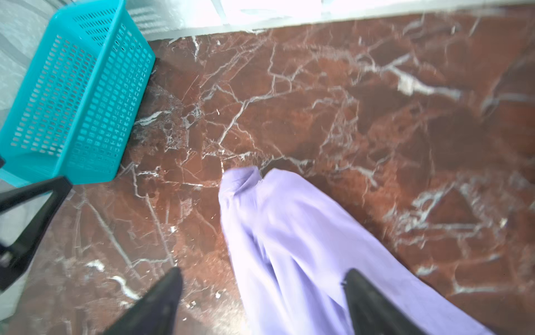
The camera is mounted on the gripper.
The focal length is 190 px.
To grasp the cloth seen at (289,231), the jaws have to slide right.
To be level with the cloth seen at (289,231), the gripper must still advance 0.105 metres.
